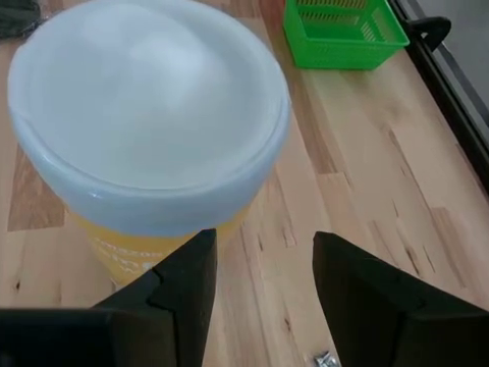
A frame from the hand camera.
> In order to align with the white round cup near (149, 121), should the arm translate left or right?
left
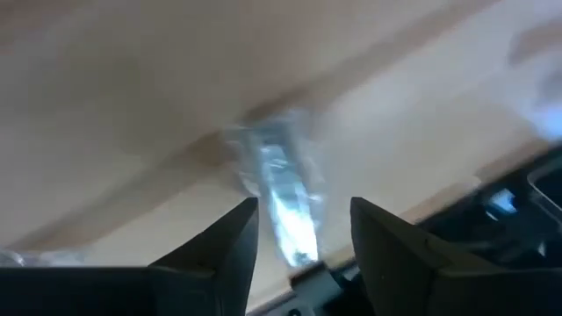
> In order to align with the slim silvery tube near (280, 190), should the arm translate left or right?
left
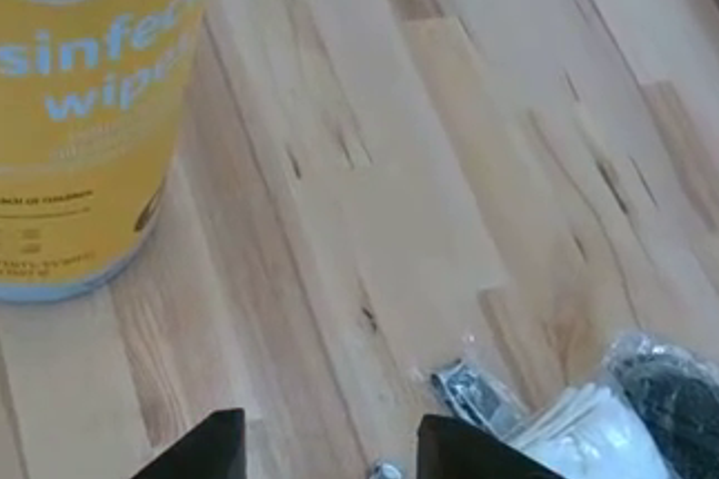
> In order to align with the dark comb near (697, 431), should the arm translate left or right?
right
